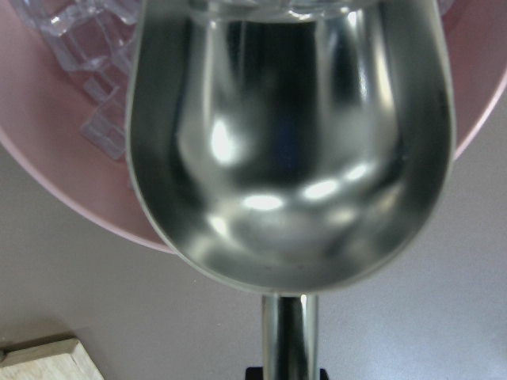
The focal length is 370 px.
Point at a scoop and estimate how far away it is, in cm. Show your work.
Location: (291, 142)
Edges: (135, 189), (440, 189)
Size in the image = 440 - 135 = 305 px
Real size ≈ 9.9 cm
Depth = focal length · real size / size in the image = 370 · 9.9 / 305 = 12.0 cm
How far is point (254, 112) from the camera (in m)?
0.127
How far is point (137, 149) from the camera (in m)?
0.111
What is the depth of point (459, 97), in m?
0.150
